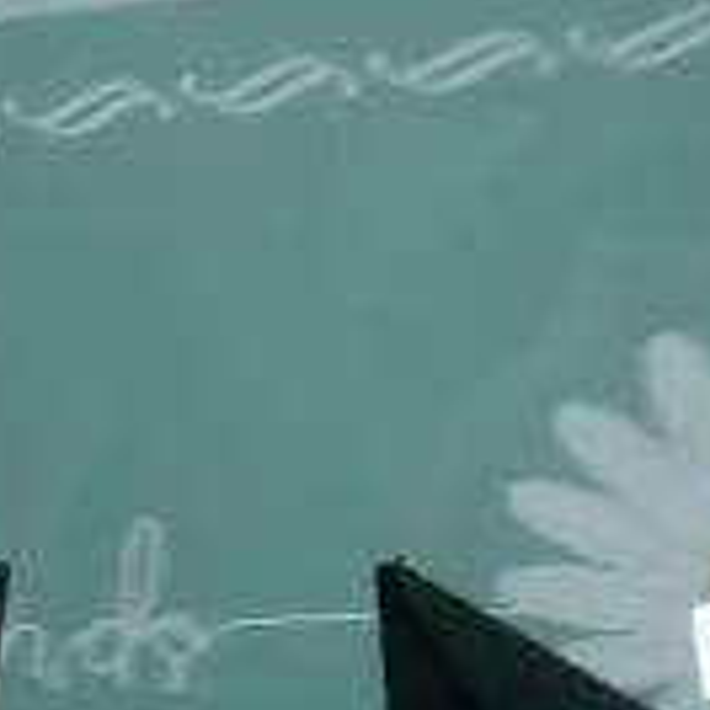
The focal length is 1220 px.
From where the camera stands, is point <173, 114> or point <45, 579> closer?
Point <173, 114>.

From this vantage point, how far off is point <397, 253>?
242 millimetres.

Say the depth of point <568, 584>.
265 millimetres.

Point <381, 98> is how far from the camera?
233 millimetres.

If I drew a straight line from point <173, 114> to point <45, 579>, how long would it be?
113 millimetres.

I'm wondering how far point <397, 253> is from point <168, 152>.
49 millimetres.

How far is point <168, 152> from me, looking through this camera?
239 millimetres.

